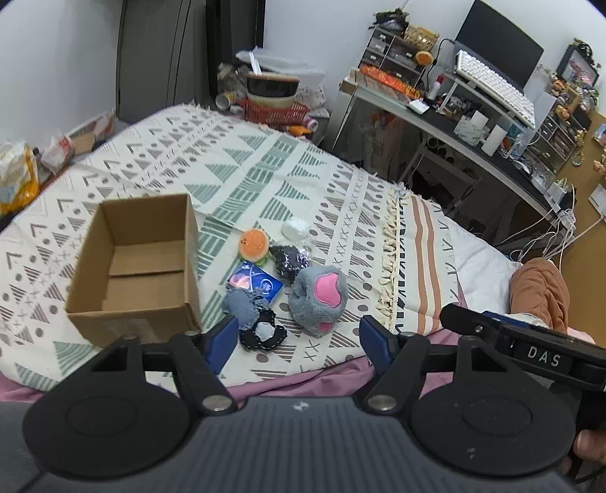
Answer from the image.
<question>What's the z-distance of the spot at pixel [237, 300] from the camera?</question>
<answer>39.2 centimetres.</answer>
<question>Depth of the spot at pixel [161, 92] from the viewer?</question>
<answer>128.6 centimetres.</answer>
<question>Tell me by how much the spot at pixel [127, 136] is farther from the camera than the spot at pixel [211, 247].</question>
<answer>13.9 centimetres.</answer>
